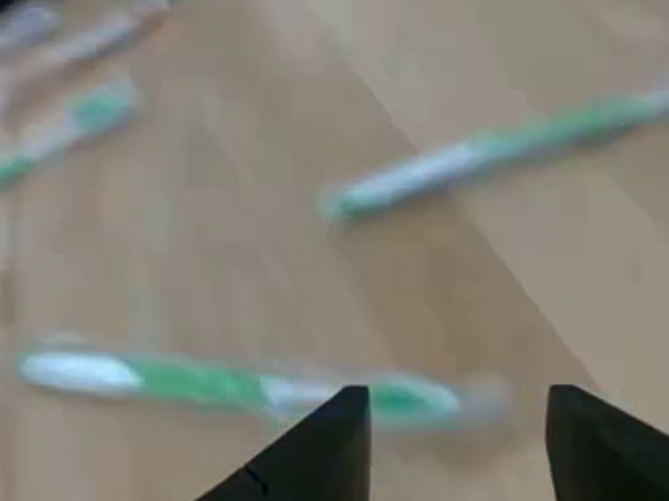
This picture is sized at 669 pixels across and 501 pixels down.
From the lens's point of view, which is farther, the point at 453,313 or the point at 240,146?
the point at 240,146

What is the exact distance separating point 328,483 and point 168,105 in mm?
332

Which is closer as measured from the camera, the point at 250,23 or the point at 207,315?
the point at 207,315

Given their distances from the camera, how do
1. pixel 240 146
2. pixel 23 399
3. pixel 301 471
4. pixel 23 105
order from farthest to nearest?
1. pixel 23 105
2. pixel 240 146
3. pixel 23 399
4. pixel 301 471

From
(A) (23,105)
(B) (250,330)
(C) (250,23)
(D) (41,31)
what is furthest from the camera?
(D) (41,31)

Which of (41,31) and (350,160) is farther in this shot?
(41,31)

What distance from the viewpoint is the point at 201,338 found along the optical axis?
0.247 metres

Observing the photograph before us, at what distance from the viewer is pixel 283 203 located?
0.913 feet

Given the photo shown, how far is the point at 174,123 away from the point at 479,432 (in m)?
0.246

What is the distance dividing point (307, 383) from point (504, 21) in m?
0.190

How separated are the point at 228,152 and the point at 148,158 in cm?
5.0

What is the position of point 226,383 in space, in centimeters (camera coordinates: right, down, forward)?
(-3.6, 4.5, 22.4)

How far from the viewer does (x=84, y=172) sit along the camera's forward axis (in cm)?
36.1

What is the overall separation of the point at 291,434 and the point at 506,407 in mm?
111

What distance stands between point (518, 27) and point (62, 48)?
1.107 ft

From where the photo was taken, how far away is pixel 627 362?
0.566ft

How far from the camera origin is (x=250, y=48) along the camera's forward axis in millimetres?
380

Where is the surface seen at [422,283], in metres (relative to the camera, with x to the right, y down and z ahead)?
(0.030, 0.011, 0.220)

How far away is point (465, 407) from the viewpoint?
0.184 meters

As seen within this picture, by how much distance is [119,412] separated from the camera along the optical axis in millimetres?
239

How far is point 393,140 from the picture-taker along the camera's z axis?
27.6cm

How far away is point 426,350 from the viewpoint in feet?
0.665

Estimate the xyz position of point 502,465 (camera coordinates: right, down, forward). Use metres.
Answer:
(0.045, 0.057, 0.169)
